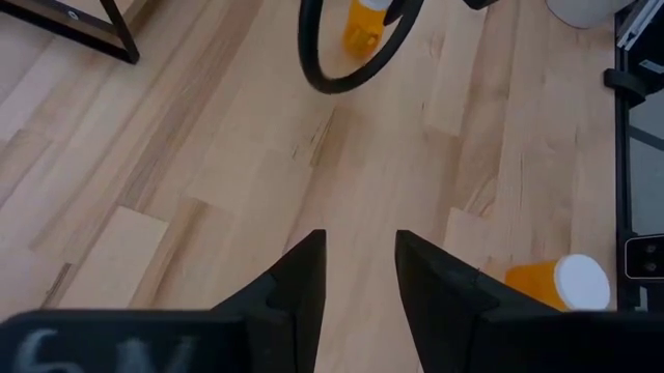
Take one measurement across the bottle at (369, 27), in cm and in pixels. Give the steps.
True size ≈ 3.6 cm
Edges: (348, 23), (383, 31)
Apparent size = √((383 - 348)² + (31 - 23)²) = 36 px
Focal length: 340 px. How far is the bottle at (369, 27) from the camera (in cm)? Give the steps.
Depth = focal length × true size / apparent size = 340 × 3.6 / 36 = 34.0 cm
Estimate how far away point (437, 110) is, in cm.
36.3
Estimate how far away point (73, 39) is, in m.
0.296
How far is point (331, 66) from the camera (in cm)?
35.0
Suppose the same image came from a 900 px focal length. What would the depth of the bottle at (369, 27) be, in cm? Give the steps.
Depth = focal length × true size / apparent size = 900 × 3.6 / 36 = 90.0 cm
